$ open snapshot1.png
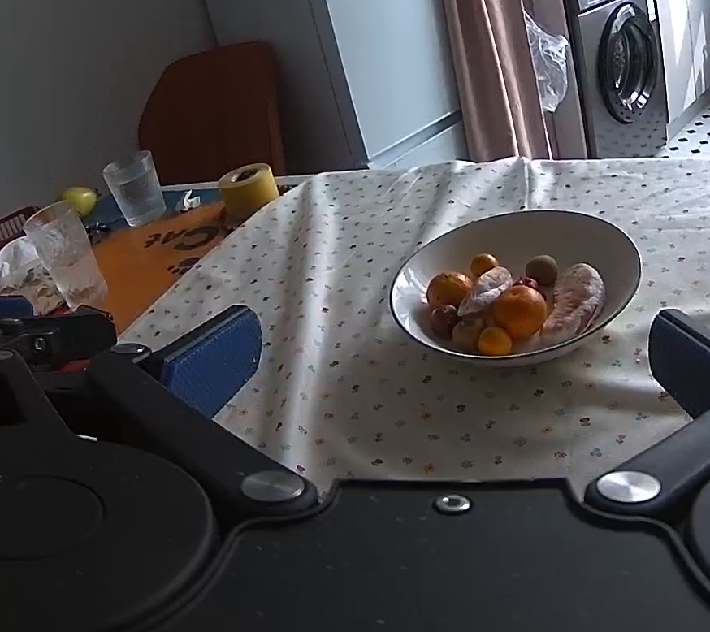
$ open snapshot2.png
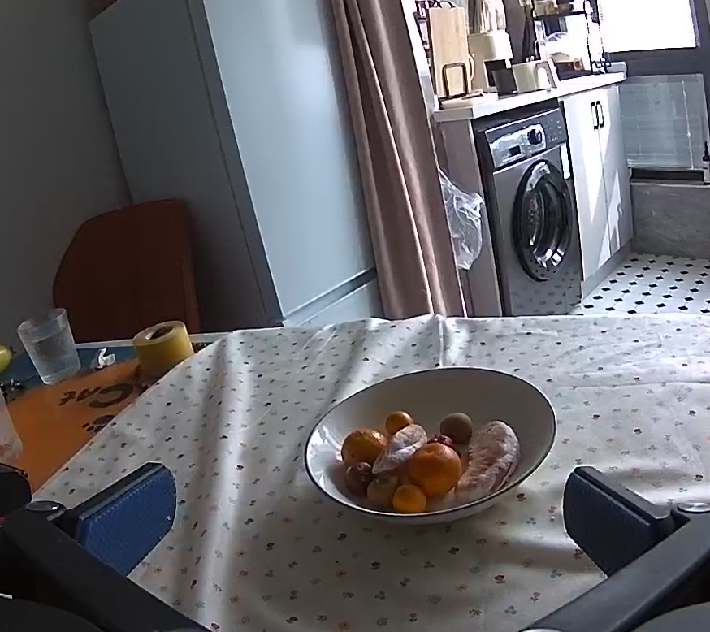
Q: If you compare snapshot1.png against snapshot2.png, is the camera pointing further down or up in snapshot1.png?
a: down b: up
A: a: down
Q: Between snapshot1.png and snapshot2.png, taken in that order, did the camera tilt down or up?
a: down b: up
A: b: up
